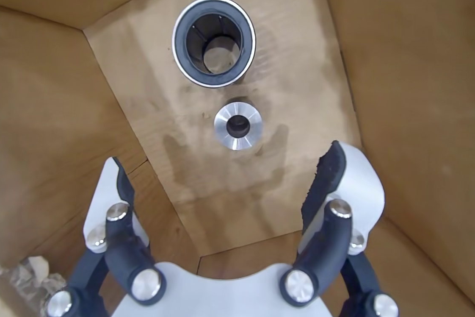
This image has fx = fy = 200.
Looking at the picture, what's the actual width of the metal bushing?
3.6 centimetres
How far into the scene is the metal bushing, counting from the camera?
15.4 centimetres
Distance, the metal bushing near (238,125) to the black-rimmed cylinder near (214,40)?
8.5 centimetres
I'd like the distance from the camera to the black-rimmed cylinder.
17.9 centimetres
